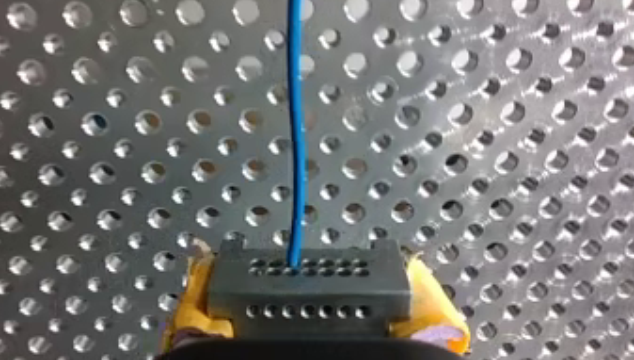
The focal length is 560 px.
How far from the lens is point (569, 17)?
212mm

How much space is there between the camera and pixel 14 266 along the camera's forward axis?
0.774 feet

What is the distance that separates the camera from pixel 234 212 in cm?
23.1

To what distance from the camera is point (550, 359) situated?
263 mm

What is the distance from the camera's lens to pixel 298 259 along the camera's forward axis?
133mm

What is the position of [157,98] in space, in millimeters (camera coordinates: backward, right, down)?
(-215, -61, -31)

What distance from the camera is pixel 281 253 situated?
0.14 meters

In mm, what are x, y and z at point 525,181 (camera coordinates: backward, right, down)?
(-237, 86, 1)

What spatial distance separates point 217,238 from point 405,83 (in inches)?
3.87

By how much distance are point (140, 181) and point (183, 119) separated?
0.104 feet

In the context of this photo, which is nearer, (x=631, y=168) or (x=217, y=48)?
(x=217, y=48)

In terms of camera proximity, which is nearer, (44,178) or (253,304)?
(253,304)

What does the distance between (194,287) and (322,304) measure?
3.3 centimetres

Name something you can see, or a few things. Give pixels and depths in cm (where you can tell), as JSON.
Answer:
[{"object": "blue cable", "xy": [298, 110]}, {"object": "grey connector", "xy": [309, 279], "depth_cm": 12.6}]

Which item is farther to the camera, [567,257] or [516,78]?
[567,257]

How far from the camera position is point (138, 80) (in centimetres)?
21.2

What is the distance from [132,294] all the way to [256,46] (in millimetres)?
119

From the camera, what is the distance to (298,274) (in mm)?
128
